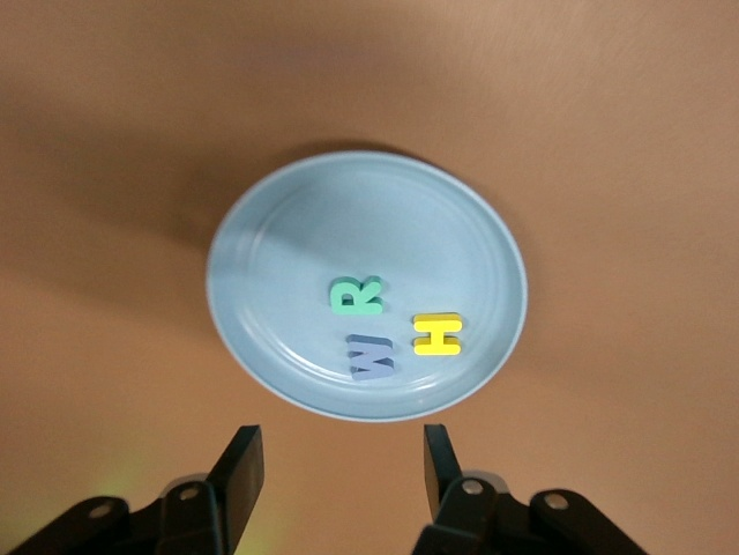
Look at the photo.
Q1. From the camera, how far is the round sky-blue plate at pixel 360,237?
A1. Approx. 275 millimetres

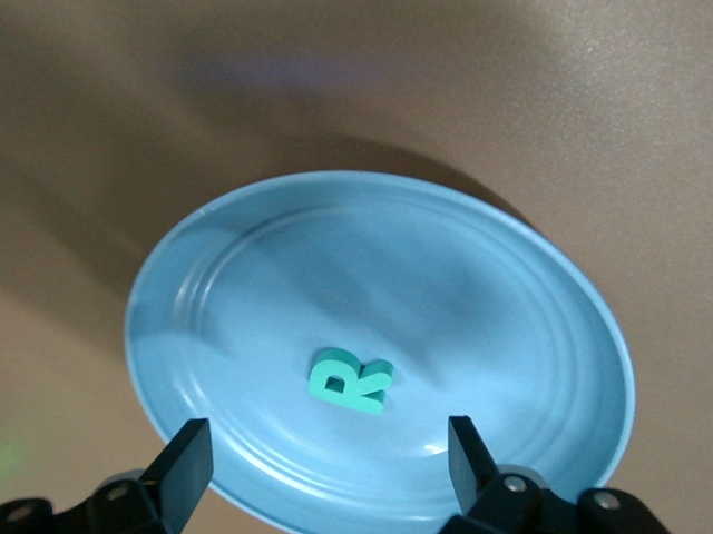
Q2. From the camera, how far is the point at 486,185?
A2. Approx. 144 millimetres

